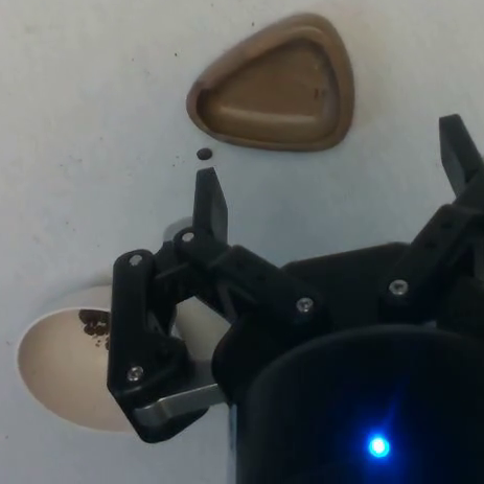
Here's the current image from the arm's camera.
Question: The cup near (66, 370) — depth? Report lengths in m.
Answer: 0.479 m

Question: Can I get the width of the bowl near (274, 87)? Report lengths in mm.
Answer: 89 mm

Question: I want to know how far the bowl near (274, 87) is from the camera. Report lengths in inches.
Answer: 14.6 in

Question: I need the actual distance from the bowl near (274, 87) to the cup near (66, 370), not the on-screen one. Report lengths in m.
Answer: 0.263 m

